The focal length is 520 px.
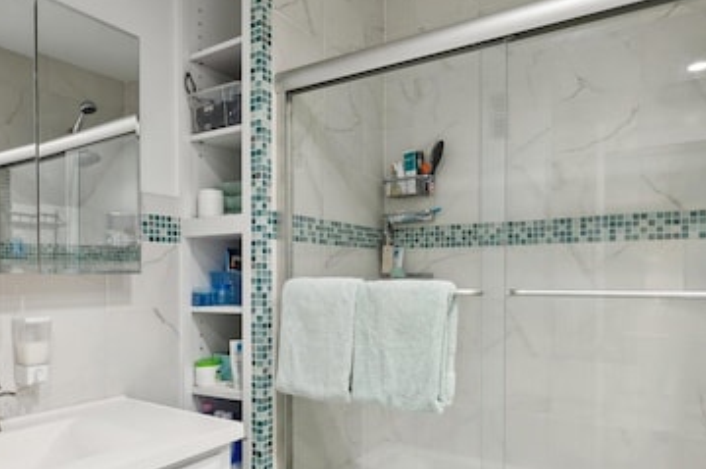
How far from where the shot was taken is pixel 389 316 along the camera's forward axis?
56.4 inches

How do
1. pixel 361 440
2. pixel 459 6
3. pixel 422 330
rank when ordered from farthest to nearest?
pixel 459 6 → pixel 361 440 → pixel 422 330

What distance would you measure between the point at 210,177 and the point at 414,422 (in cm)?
112

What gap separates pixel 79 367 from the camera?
1.48m

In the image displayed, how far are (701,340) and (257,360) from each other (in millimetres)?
1269

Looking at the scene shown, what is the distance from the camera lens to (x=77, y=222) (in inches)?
57.0

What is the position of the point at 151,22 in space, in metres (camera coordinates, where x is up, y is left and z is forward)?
(0.70, 0.67, 1.79)

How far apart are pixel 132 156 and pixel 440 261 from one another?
1.03 metres

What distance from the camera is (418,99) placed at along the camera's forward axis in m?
1.70

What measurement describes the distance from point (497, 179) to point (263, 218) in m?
0.72

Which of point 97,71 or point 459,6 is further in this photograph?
point 459,6

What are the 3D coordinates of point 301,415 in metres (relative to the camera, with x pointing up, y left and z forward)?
(-0.61, 0.17, 1.68)

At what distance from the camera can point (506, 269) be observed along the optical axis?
155 centimetres

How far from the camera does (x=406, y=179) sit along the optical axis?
1.92 metres

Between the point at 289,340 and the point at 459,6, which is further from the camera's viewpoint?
the point at 459,6

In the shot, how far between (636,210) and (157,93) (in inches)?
62.0

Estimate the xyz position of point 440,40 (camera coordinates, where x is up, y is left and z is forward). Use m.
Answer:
(0.53, -0.24, 1.47)

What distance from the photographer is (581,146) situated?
5.17ft

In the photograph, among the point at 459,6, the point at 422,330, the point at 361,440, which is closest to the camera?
the point at 422,330

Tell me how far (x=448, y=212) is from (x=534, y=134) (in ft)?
1.26

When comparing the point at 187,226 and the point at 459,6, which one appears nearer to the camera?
the point at 187,226

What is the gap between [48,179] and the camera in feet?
4.59

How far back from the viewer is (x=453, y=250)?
5.55 ft
